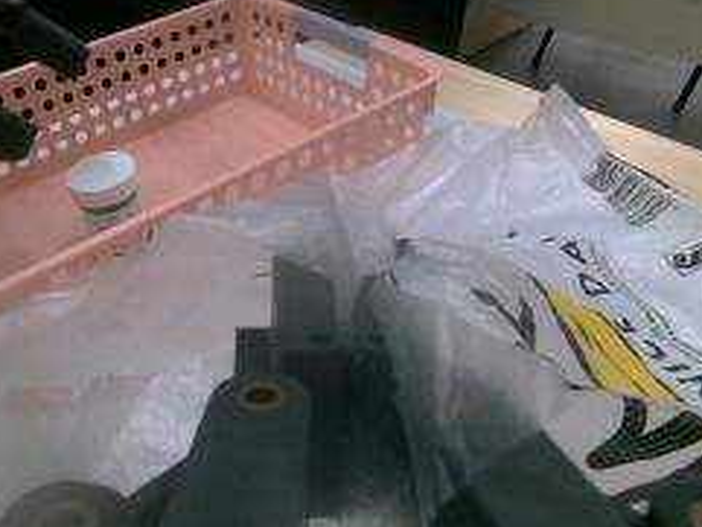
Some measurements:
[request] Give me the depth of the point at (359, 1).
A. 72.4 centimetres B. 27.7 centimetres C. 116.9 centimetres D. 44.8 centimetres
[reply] C. 116.9 centimetres
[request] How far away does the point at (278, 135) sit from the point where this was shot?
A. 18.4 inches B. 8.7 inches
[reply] A. 18.4 inches
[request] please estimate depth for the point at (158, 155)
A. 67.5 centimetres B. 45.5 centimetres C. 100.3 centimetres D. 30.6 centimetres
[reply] B. 45.5 centimetres
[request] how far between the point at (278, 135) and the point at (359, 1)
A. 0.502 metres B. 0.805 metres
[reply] B. 0.805 metres
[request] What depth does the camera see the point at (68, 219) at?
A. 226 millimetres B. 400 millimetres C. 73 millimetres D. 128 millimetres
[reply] B. 400 millimetres
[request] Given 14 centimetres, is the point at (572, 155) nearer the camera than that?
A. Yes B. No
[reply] B. No
